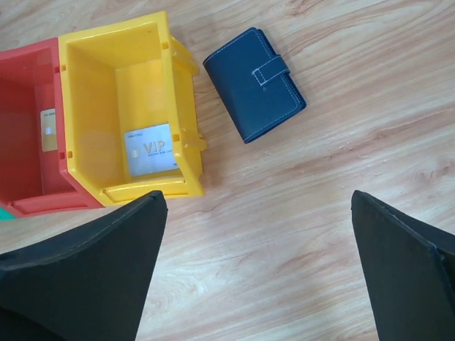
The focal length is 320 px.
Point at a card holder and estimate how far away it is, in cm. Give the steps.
Position in the image: (254, 85)
Edge pixels: (231, 40), (277, 125)
Size in the image = sqrt((277 - 231)**2 + (125 - 40)**2) = 97 px
True size ~ 10.5 cm
Depth = focal length * true size / size in the image = 320 * 10.5 / 97 = 34.6 cm
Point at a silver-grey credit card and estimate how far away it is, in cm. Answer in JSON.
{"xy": [148, 149], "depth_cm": 36.8}
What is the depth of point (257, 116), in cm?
33.0
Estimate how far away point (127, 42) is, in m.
0.325
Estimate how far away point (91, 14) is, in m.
0.402
